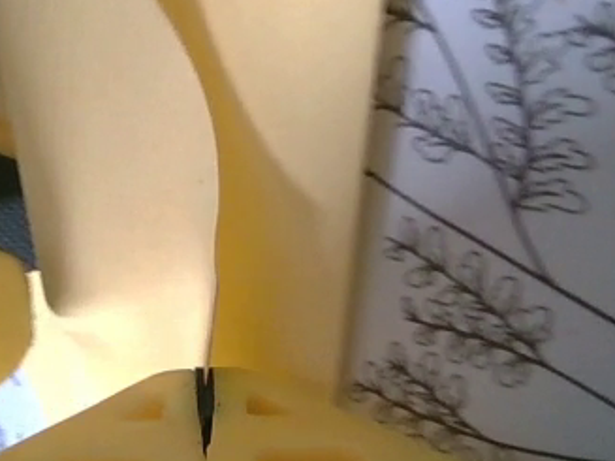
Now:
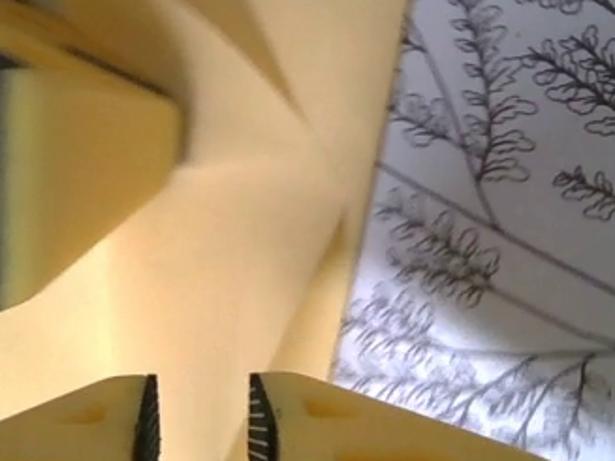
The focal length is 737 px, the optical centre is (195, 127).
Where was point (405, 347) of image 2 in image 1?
[431, 430]
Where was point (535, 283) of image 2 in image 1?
[603, 359]
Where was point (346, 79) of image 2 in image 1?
[339, 73]
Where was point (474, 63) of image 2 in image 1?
[501, 43]
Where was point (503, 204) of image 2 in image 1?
[552, 244]
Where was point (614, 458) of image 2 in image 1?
out of view
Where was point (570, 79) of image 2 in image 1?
out of view
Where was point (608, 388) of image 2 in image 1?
out of view
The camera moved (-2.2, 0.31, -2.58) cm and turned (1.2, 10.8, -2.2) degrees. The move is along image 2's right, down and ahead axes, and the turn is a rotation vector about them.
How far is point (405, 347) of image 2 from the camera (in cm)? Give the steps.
Same point in image 1: (431, 430)
Lens distortion: small
Corrected for the turn = (431, 430) rotated by (-1.2, -10.8, 2.2) degrees = (275, 442)
Shift in x = 275 - 405 = -130 px
Pixels from centre = 275 - 195 = 80 px
Depth = (focal length * move right - pixels from centre * move ahead) / shift = (737 * (-2.2) - 80 * (-2.58)) / (-130) = (-1621.4 - (-206.4)) / (-130) = -1415 / (-130) = 10.9 cm
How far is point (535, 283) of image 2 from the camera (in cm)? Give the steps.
Same point in image 1: (603, 359)
Lens distortion: small
Corrected for the turn = (603, 359) rotated by (-1.2, -10.8, 2.2) degrees = (430, 369)
Shift in x = 430 - 535 = -105 px
Pixels from centre = 430 - 195 = 235 px
Depth = (focal length * move right - pixels from centre * move ahead) / shift = (737 * (-2.2) - 235 * (-2.58)) / (-105) = (-1621.4 - (-606.3)) / (-105) = -1015.1 / (-105) = 9.7 cm
